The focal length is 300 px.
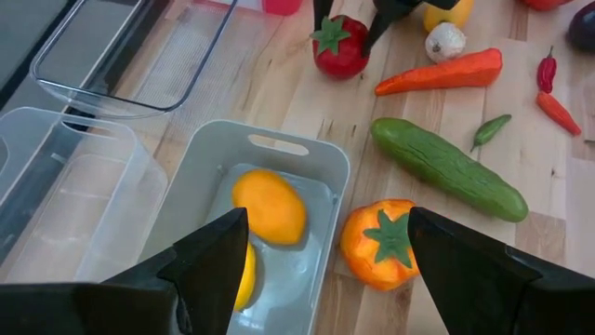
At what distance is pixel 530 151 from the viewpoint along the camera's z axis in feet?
1.068

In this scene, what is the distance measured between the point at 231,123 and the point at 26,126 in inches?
8.20

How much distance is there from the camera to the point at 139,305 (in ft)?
0.157

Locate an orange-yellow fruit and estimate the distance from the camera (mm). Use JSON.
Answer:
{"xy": [268, 205], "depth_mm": 259}

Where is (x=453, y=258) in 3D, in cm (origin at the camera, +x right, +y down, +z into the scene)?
(4.1, 2.3, 7.9)

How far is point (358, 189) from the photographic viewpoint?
31.9cm

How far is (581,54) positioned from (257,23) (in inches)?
16.26

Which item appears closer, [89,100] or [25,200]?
[89,100]

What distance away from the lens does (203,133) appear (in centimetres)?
26.5

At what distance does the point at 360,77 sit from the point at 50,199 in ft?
1.253

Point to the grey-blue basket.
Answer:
(278, 144)

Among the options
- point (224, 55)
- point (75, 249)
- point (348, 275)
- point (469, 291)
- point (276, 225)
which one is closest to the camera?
point (469, 291)

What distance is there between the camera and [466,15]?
0.356 metres

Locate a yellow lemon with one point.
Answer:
(247,274)

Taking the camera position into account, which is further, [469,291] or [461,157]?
[461,157]

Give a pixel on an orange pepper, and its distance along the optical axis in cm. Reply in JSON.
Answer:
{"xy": [380, 244], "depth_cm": 24.0}

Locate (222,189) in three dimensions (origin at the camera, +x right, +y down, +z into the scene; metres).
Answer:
(-0.083, 0.020, 0.321)

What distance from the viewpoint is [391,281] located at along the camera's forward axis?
23.7cm

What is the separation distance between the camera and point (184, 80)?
0.381 metres

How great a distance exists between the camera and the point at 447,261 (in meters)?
0.082

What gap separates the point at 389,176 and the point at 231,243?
262mm
